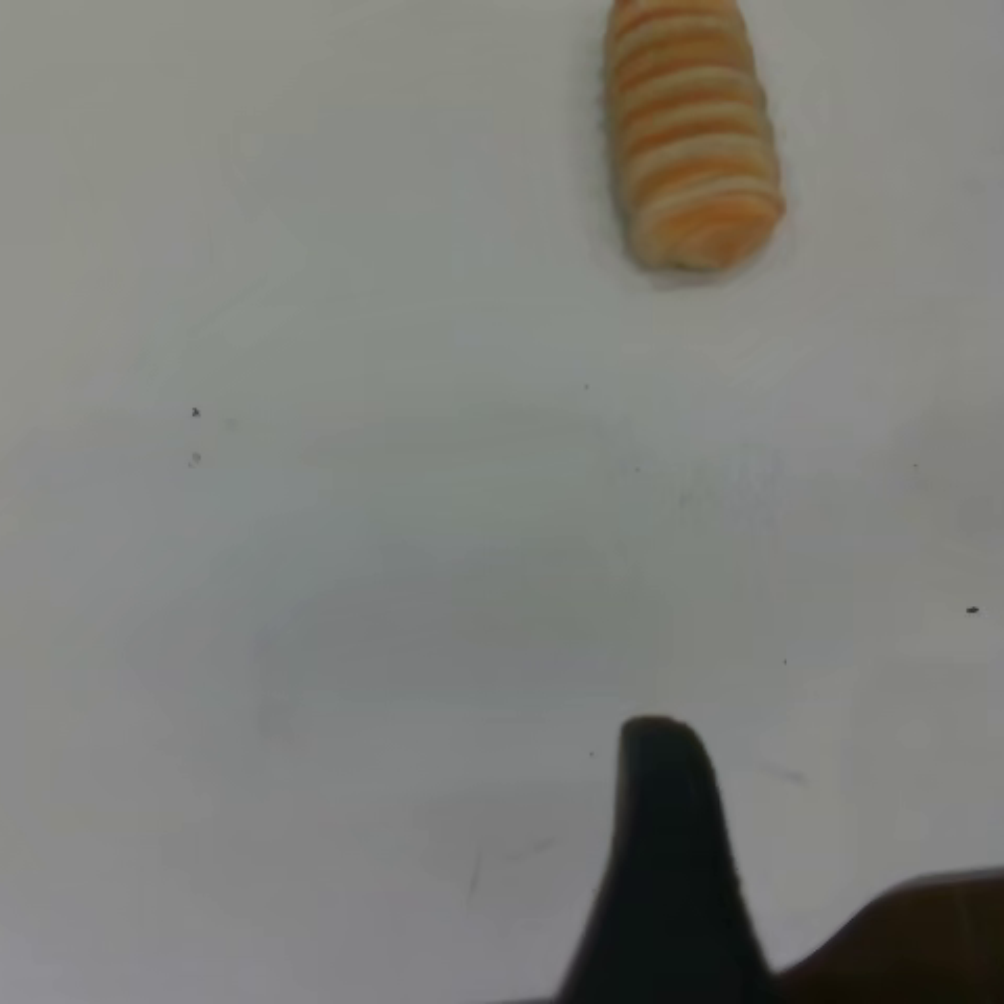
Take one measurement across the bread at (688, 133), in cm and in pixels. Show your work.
True span ~ 6.9 cm
Edges: (606, 142), (773, 125)
Span in pixels = sqrt((773 - 606)**2 + (142 - 125)**2) = 168 px
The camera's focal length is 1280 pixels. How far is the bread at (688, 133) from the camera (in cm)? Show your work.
Distance = focal length * true span / span in pixels = 1280 * 6.9 / 168 = 52.6 cm
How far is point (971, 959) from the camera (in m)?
0.402
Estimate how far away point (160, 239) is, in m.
0.544
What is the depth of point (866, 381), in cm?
49.8
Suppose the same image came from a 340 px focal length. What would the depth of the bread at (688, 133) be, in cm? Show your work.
Distance = focal length * true span / span in pixels = 340 * 6.9 / 168 = 14.0 cm
